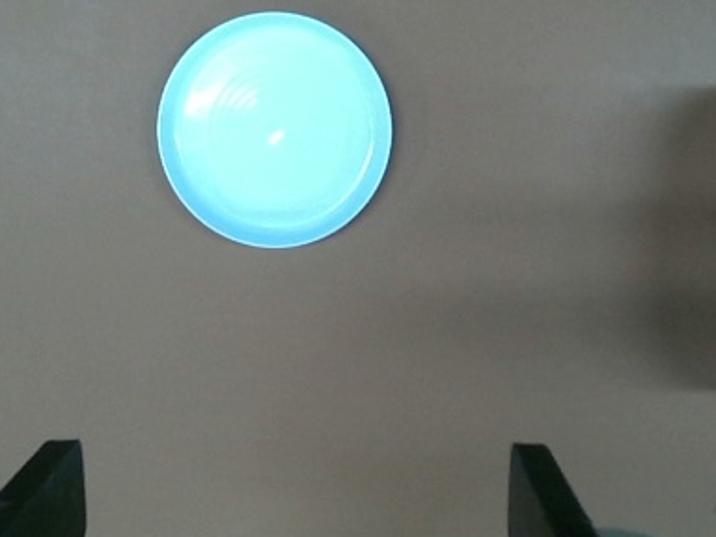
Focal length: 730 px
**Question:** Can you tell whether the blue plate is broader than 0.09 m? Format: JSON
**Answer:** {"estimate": true}

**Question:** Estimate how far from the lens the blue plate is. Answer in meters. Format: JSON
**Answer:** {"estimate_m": 0.582}

